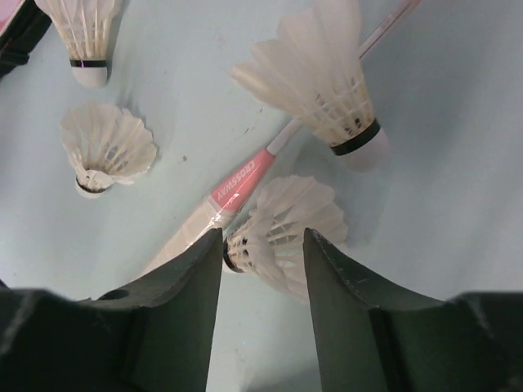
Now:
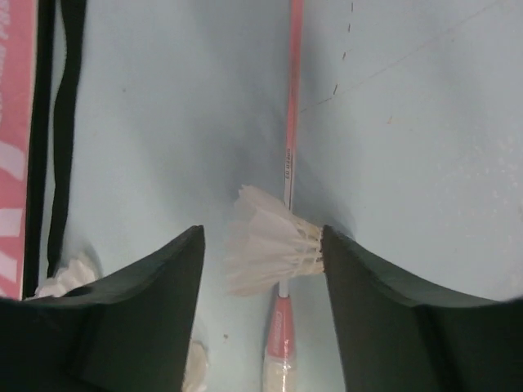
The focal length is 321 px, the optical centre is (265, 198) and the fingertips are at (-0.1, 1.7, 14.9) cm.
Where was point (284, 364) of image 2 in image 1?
[218, 213]
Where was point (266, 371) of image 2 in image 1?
[197, 207]
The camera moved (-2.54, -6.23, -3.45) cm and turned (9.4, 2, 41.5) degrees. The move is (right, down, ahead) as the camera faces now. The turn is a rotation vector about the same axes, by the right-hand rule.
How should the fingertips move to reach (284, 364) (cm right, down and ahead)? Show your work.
Match in image 1: (218, 213)
Lens distortion: small
Corrected for the turn = (218, 213) rotated by (-9.4, -2, -41.5) degrees = (247, 295)
Shift in y = 295 − 364 = -69 px
Pixels from centre = 295 − 198 = 97 px
Depth = (focal length × move down − pixels from centre × move ahead) / shift = (321 × (-6.23) − 97 × (-3.45)) / (-69) = (-1999.83 − (-334.65)) / (-69) = -1665.18 / (-69) = 24.1 cm
Right of the camera ≈ 1.5 cm
Down from the camera ≈ 12.7 cm
Offset = (right, down, depth) − fingertips = (1.5, 12.7, 24.1) − (-0.1, 1.7, 14.9) = (1.6, 11.0, 9.2) cm
Between the fingers? no
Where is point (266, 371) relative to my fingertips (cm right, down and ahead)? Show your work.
Match in image 1: (197, 207)
Lens distortion: small
Corrected for the turn = (197, 207) rotated by (-9.4, -2, -41.5) degrees = (227, 305)
Shift in y = 305 − 371 = -66 px
Pixels from centre = 305 − 198 = 107 px
Depth = (focal length × move down − pixels from centre × move ahead) / shift = (321 × (-6.23) − 107 × (-3.45)) / (-66) = (-1999.83 − (-369.15)) / (-66) = -1630.68 / (-66) = 24.7 cm
Right of the camera ≈ 0.1 cm
Down from the camera ≈ 13.5 cm
Offset = (right, down, depth) − fingertips = (0.1, 13.5, 24.7) − (-0.1, 1.7, 14.9) = (0.2, 11.8, 9.8) cm
Between the fingers? no
